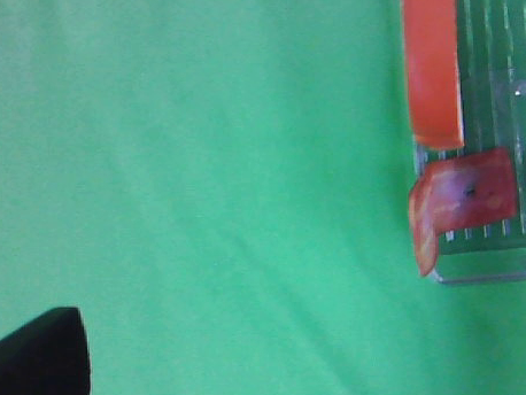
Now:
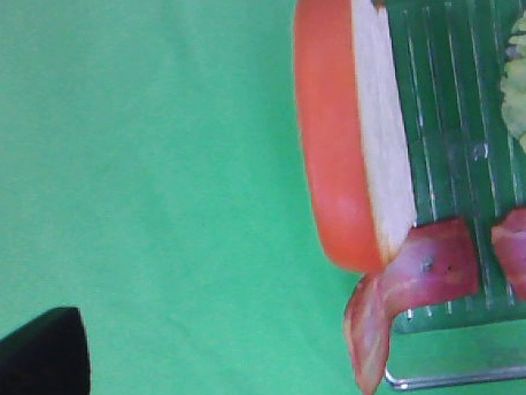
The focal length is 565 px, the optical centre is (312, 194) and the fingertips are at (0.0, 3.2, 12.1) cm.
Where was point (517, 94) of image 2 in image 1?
out of view
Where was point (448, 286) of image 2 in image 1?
[488, 210]
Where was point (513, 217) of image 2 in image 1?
out of view
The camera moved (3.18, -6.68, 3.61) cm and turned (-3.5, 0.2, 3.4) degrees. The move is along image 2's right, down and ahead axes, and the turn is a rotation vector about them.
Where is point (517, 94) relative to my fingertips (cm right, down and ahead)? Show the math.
Match in image 1: out of view, so can't triangulate
Depth by eye ≈ 28.7 cm
Right of the camera = (x − centre x) × depth ÷ focal length = (517 − 312) × 28.7 ÷ 565 = 10.4 cm
Down from the camera = (y − centre y) × depth ÷ focal length = (94 − 194) × 28.7 ÷ 565 = -5.1 cm
Offset = (right, down, depth) − fingertips = (10.4, -5.1, 28.7) − (0.0, 3.2, 12.1) = (10.4, -8.3, 16.6) cm
Between the fingers? no
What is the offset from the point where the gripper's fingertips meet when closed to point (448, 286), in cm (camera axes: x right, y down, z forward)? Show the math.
Match in image 1: (488, 210)
Lens distortion: small
Without the rotation = (488, 210) rotated by (3.5, -0.2, -3.4) degrees = (486, 165)
Parallax in y = 165 − 286 = -121 px
Pixels from centre = 165 − 194 = -29 px
Depth = (focal length × move down − pixels from centre × move ahead) ÷ parallax = (565 × (-6.68) − (-29) × 3.61) ÷ (-121) = (-3774.2 − (-104.69)) ÷ (-121) = -3669.51 ÷ (-121) = 30.3 cm
Right of the camera = (x − centre x) × depth ÷ focal length = (448 − 312) × 30.3 ÷ 565 = 7.3 cm
Down from the camera = (y − centre y) × depth ÷ focal length = (286 − 194) × 30.3 ÷ 565 = 4.9 cm
Offset = (right, down, depth) − fingertips = (7.3, 4.9, 30.3) − (0.0, 3.2, 12.1) = (7.3, 1.7, 18.2) cm
Between the fingers? no
